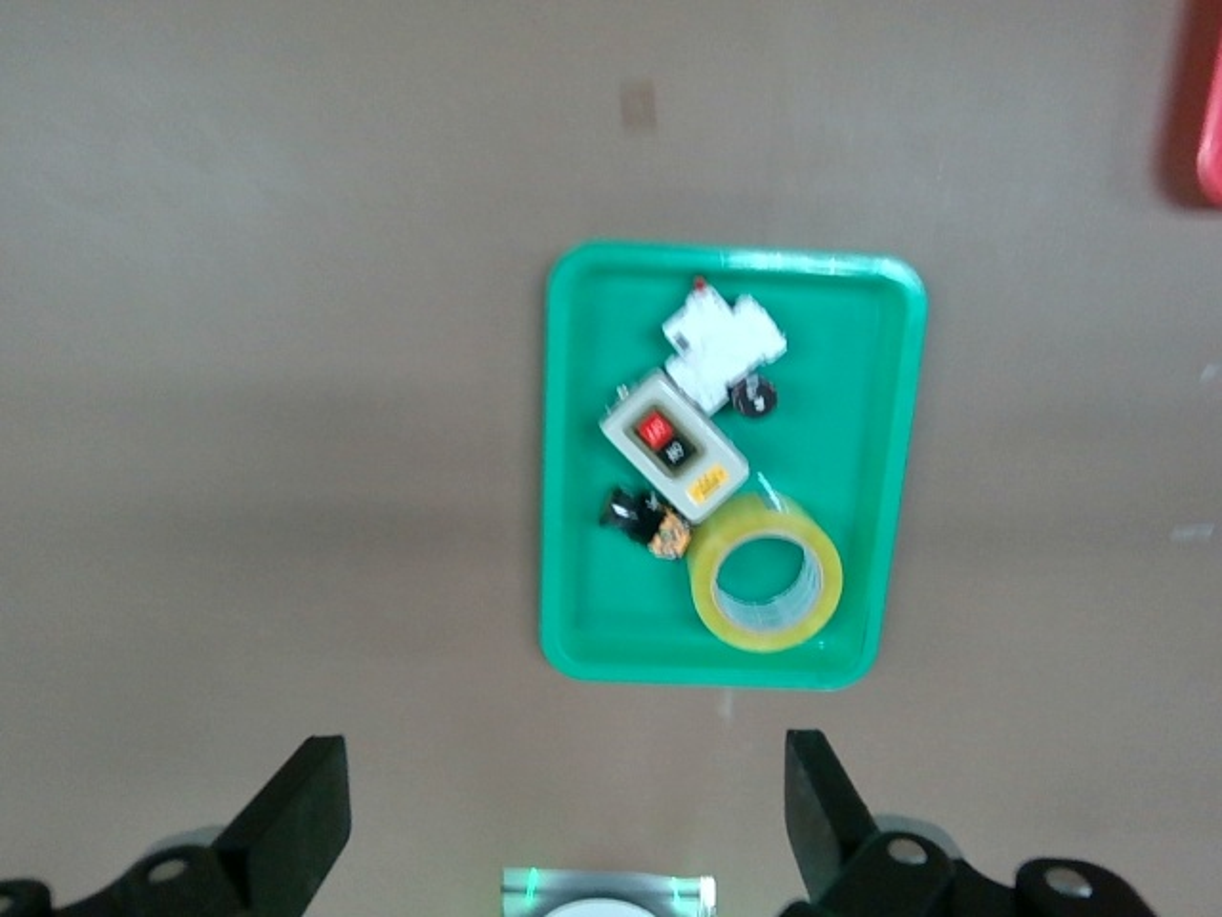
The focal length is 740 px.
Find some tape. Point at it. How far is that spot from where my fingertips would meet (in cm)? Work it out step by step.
Where the fingertips would meet: at (570, 746), depth ≈ 16.4 cm
Tape: at (783, 621), depth ≈ 56.1 cm
Forward = object depth - fingertip depth = 56.1 - 16.4 = 39.7 cm
Right of the fingertips ≈ 13.7 cm
Down from the fingertips ≈ 5.5 cm
Straight-line distance = √(forward² + right² + down²) = √(39.7² + 13.7² + 5.5²) = 42.4 cm
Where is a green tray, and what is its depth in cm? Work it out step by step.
Location: (617, 616)
Opposite edges: (716, 684), (739, 251)
Size in the image = √((739 - 716)² + (684 - 251)²) = 434 px
Real size ≈ 32.9 cm
Depth = focal length × real size / size in the image = 740 × 32.9 / 434 = 56.1 cm
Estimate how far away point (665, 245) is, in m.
0.508
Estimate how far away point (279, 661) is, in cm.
61.2
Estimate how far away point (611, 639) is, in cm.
59.9
